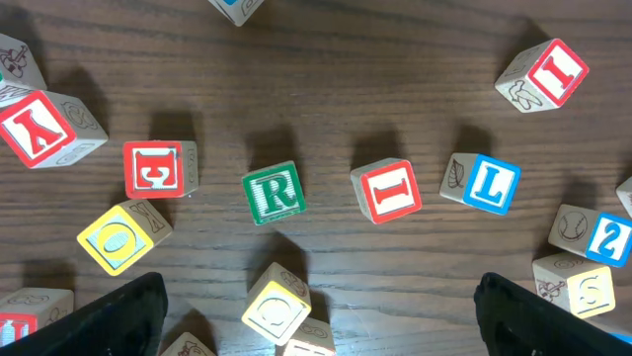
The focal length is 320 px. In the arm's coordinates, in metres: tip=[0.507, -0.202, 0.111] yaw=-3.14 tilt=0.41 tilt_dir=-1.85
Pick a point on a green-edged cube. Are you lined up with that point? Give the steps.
Green-edged cube: at (275, 196)
Spot straight below the gripper: (295, 218)
Gap right in the picture ≈ -0.013 m
Gap up in the picture ≈ 0.019 m
Picture right, in the arm's axes = (cos(yaw), sin(yaw)) = (cos(-3.14), sin(-3.14)) = (-1.000, -0.002)
Picture up, in the arm's axes = (-sin(yaw), cos(yaw)) = (0.002, -1.000)
Move = gap right × picture right + gap up × picture up = -0.013 × (-1.000, -0.002) + 0.019 × (0.002, -1.000) = (0.013, -0.019) m
Target = tip + move = (0.507, -0.202) + (0.013, -0.019) = (0.520, -0.221) m
Length of the move = √(0.013² + (-0.019)²) = 0.023 m
Lined up (within 0.02 m)? 0.023 ≥ 0.02, so no
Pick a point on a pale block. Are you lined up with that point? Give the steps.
Pale block: at (574, 280)
Spot straight below the gripper: (295, 218)
Gap right in the picture ≈ 0.175 m
Gap up in the picture ≈ -0.034 m
Picture right, in the arm's axes = (cos(yaw), sin(yaw)) = (cos(-3.14), sin(-3.14)) = (-1.000, -0.002)
Picture up, in the arm's axes = (-sin(yaw), cos(yaw)) = (0.002, -1.000)
Move = gap right × picture right + gap up × picture up = 0.175 × (-1.000, -0.002) + (-0.034) × (0.002, -1.000) = (-0.175, 0.034) m
Target = tip + move = (0.507, -0.202) + (-0.175, 0.034) = (0.332, -0.168) m
Length of the move = √((-0.175)² + 0.034²) = 0.178 m
Lined up (within 0.02 m)? 0.178 ≥ 0.02, so no
